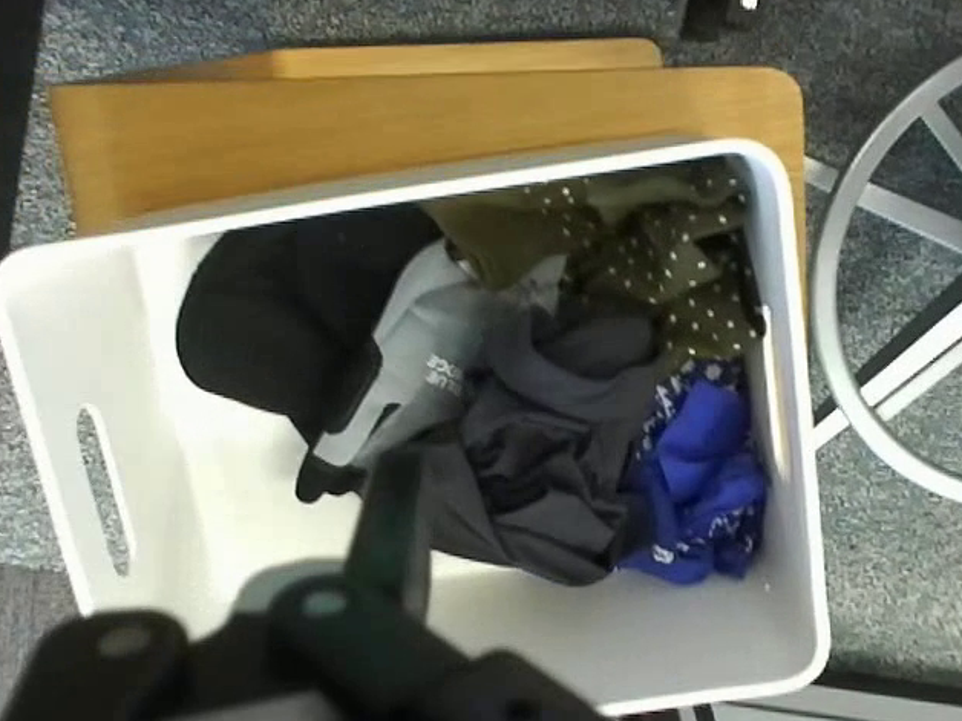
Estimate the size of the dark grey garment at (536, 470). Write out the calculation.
Actual size ≈ 14.7 cm
Opposite edges: (525, 569), (554, 317)
Size in pixels = √((554 − 525)² + (569 − 317)²) = 254 px
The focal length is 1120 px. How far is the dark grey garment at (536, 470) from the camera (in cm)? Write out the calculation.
Distance = focal length × actual size ÷ size in pixels = 1120 × 14.7 ÷ 254 = 64.8 cm
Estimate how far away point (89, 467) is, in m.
0.633
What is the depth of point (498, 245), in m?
0.618
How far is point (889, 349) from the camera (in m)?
1.254
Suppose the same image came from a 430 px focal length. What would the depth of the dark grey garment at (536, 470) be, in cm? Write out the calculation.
Distance = focal length × actual size ÷ size in pixels = 430 × 14.7 ÷ 254 = 24.9 cm
